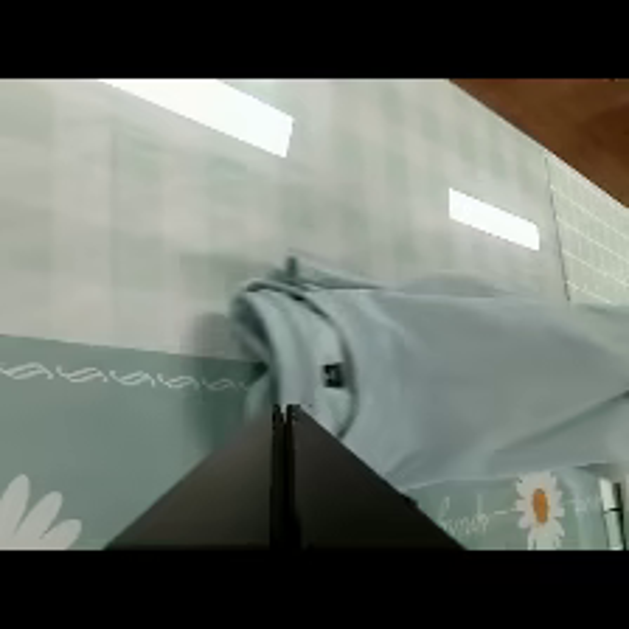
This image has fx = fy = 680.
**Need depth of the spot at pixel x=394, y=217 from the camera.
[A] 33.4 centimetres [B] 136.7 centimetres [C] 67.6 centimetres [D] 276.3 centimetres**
C

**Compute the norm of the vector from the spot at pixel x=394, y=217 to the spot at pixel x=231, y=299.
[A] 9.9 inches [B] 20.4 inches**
A

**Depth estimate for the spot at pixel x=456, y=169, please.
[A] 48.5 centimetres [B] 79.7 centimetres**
B

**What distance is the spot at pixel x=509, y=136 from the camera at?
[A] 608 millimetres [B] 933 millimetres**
B

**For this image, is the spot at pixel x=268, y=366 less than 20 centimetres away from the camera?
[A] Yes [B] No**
B

